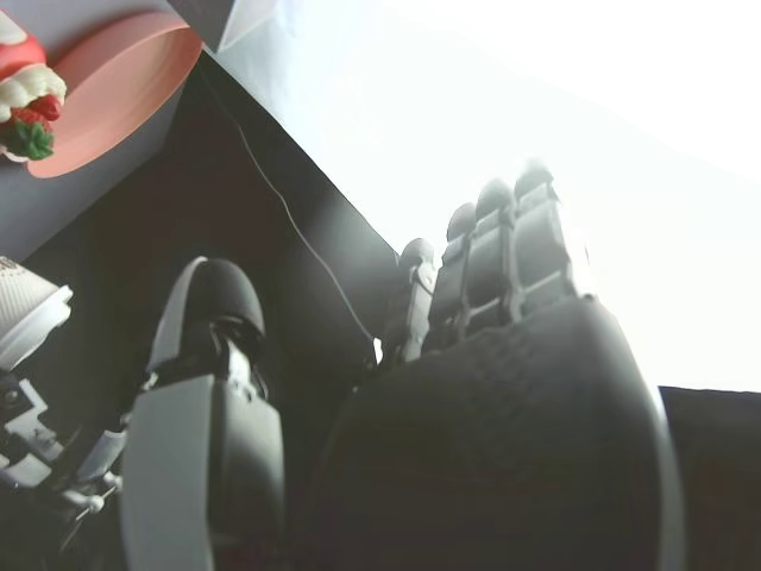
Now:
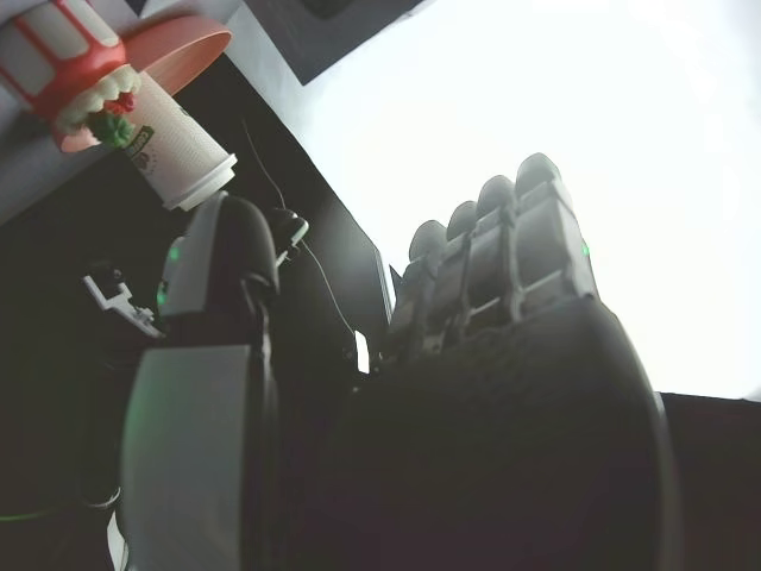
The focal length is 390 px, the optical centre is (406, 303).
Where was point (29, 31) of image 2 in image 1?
out of view
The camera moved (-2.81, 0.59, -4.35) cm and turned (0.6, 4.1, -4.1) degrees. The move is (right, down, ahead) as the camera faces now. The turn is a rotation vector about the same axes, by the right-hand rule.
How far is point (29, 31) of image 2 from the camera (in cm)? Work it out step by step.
Match in image 1: out of view, so can't triangulate
Depth by eye ~ 18.5 cm
